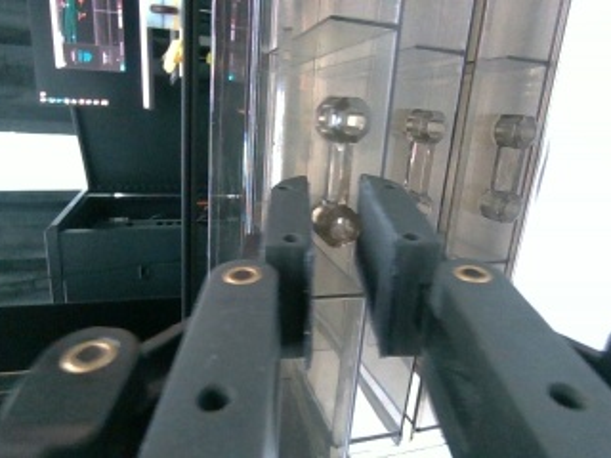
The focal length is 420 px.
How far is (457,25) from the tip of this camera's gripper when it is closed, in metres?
0.066

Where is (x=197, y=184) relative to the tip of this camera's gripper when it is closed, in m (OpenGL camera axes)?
(-0.274, 0.112, -0.902)

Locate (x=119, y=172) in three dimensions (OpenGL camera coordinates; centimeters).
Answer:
(-65.8, 19.9, -145.7)

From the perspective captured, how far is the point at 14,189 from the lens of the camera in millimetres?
1566

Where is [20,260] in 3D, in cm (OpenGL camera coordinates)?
(-115.0, -12.7, -165.1)

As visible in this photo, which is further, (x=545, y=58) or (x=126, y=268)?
(x=126, y=268)

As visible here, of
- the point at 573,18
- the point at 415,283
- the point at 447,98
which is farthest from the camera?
the point at 573,18

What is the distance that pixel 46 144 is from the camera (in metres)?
1.533

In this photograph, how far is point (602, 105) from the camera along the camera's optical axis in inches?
5.15

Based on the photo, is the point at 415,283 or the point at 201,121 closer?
the point at 415,283

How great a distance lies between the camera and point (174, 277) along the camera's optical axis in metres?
1.266

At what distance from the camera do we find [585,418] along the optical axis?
0.047 meters

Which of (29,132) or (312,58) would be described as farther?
(29,132)

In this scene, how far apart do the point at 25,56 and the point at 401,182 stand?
1.745 metres

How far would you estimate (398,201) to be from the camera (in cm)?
9.6

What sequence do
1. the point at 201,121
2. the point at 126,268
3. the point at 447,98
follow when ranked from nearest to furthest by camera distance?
the point at 447,98 < the point at 201,121 < the point at 126,268

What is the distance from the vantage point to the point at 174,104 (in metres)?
1.339

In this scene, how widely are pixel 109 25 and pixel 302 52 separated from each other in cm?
137.3

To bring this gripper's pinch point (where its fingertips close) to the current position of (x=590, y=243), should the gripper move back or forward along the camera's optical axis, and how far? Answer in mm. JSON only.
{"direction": "forward", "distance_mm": 24}

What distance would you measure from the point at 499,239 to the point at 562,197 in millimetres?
26

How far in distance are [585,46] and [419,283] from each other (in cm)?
11.3

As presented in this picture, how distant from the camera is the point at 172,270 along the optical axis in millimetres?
1259

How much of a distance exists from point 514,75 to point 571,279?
2.83 inches

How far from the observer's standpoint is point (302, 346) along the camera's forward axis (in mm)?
83

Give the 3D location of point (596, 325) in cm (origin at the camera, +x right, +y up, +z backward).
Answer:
(9.4, -3.1, -13.4)

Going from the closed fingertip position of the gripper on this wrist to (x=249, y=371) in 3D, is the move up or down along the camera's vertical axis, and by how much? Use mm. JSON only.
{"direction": "down", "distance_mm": 17}

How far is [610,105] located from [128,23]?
4.540 ft
